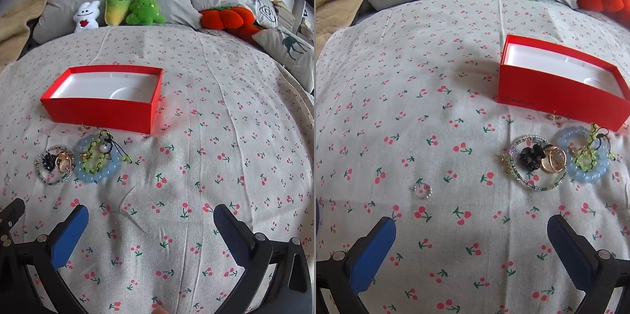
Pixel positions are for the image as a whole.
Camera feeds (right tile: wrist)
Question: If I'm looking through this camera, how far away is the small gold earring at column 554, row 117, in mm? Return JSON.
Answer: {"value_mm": 203}

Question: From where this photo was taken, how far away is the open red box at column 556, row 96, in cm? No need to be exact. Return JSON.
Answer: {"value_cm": 18}

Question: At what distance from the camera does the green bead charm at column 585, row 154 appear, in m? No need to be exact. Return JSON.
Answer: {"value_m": 0.18}

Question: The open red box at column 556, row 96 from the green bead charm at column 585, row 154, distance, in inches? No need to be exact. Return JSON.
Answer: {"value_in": 3}

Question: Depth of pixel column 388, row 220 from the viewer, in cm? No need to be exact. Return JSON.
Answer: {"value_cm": 10}

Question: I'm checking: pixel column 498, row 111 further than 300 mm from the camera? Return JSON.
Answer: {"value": false}

